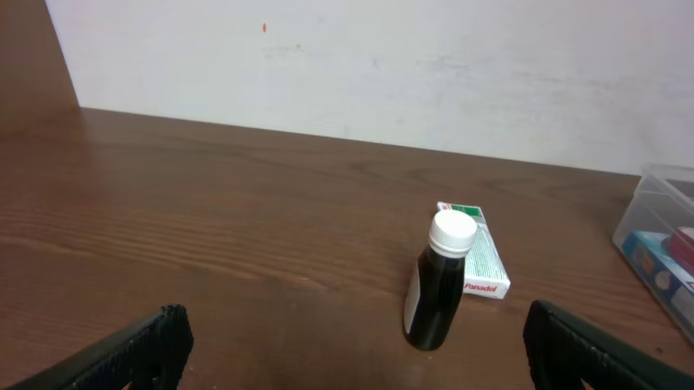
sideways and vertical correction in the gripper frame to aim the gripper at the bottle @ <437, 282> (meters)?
right by 0.061 m, then down by 0.089 m
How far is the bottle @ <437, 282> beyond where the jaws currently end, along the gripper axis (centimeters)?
12.2 cm
